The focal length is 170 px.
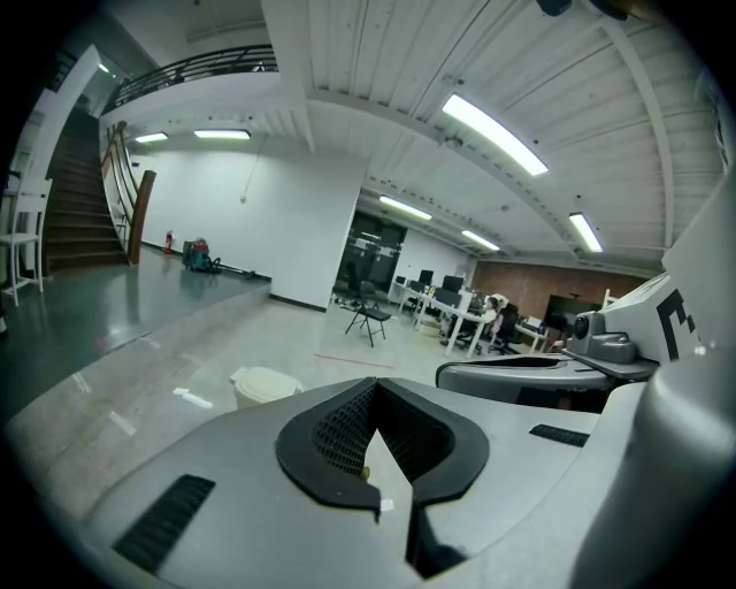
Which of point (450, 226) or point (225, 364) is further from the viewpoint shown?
point (450, 226)

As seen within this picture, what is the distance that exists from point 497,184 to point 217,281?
4268 mm

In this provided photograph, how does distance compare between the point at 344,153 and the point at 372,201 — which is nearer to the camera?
the point at 344,153

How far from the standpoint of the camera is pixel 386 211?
175.07 inches

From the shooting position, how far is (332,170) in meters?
2.583

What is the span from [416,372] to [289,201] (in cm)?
315.7

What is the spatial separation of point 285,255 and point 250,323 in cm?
137.0

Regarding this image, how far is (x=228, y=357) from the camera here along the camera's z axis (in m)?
1.129

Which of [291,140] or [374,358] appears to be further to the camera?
[291,140]

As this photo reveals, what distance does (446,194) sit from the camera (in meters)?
3.035

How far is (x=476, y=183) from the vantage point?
7.540 feet

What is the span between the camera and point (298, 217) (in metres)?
2.635

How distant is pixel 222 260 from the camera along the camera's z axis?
248.7 centimetres

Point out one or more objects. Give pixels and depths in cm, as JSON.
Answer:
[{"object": "trash bin", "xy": [262, 385], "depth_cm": 59.7}]

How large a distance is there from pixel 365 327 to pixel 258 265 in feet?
6.930

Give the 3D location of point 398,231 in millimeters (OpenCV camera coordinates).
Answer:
(767, -1813, 4805)

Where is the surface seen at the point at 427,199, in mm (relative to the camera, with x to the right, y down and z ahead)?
(1246, -2145, 3538)

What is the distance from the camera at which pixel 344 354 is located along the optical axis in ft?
5.916
